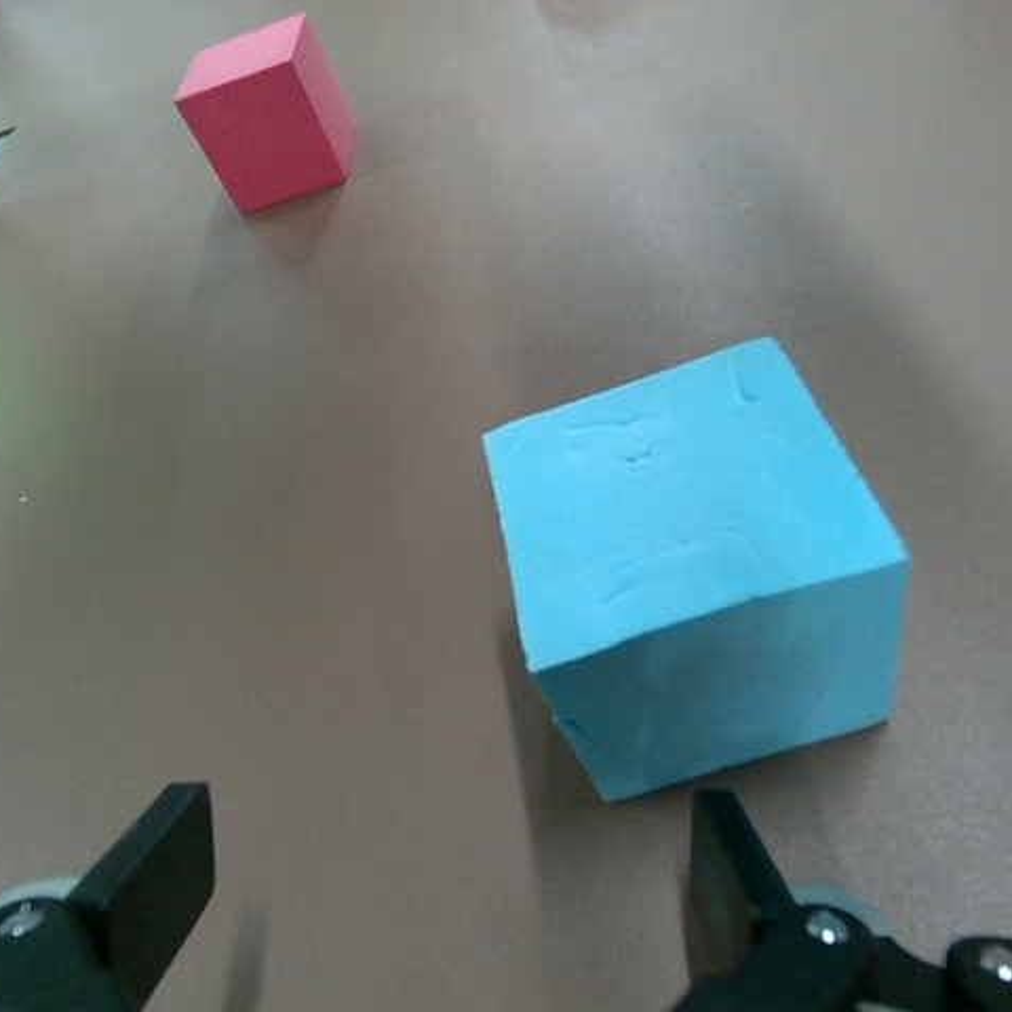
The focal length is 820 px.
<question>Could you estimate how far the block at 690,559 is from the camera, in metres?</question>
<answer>0.139 m.</answer>
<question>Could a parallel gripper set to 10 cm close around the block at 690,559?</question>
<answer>Yes.</answer>
